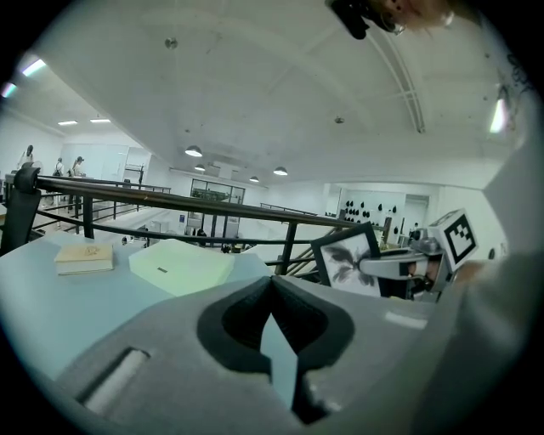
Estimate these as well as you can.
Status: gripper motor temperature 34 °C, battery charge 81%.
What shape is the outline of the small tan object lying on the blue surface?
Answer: Roughly rectangular
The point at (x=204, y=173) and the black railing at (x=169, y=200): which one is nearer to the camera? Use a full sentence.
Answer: In the depth comparison of the point at (x=204, y=173) and the black railing at (x=169, y=200), the closer one is the black railing at (x=169, y=200).
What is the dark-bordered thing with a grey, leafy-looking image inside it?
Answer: A framed picture
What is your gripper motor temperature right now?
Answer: 34 °C
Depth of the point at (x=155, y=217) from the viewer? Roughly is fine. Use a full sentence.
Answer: The point at (x=155, y=217) lies at roughly 4.1 meters from the camera.
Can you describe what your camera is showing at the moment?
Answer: I see a fisheye view of a large, bright indoor space with a white ceiling and hanging lights. My gripper's dark jaws are in front, over a light blue surface holding a small tan box-like object and a pale green sheet or folder, with a framed picture and another gripper-like device to the right. Dark railings run behind the surface, and a few people are in the background on the left.
